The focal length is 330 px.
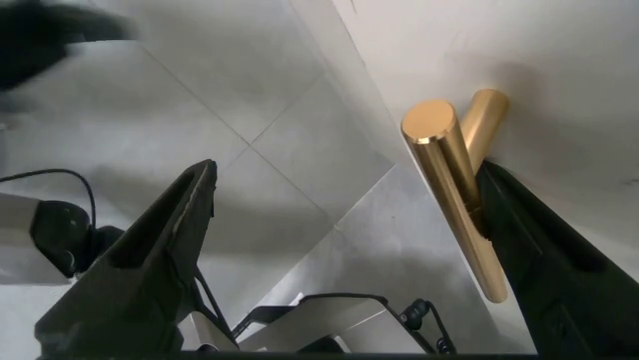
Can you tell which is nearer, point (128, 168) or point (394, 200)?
point (128, 168)

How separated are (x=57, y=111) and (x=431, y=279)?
29.32 inches

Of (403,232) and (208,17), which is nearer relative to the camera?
(208,17)

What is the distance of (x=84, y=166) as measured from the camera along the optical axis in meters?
0.527

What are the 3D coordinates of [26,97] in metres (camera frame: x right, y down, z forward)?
(-0.395, -0.110, 0.443)

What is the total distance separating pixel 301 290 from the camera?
2.948 ft

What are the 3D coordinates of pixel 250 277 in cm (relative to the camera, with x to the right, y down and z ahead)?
(-18.3, 26.3, 87.8)

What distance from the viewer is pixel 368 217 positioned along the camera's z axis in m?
0.873

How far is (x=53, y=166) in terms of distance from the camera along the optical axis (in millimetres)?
508

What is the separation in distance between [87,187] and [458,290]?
28.68 inches

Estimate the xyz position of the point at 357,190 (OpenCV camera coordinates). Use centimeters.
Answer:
(10.3, 3.0, 86.5)

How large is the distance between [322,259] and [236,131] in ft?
1.485

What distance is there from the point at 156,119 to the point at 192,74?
9.5 cm

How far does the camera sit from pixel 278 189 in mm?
744

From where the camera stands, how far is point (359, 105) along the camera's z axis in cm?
66.6

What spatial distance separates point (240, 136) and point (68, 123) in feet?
0.856

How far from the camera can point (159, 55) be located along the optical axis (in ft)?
1.587

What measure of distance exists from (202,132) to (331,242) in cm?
47.8

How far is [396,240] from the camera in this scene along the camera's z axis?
806 millimetres

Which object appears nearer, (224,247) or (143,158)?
(143,158)

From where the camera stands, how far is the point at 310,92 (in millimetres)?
630
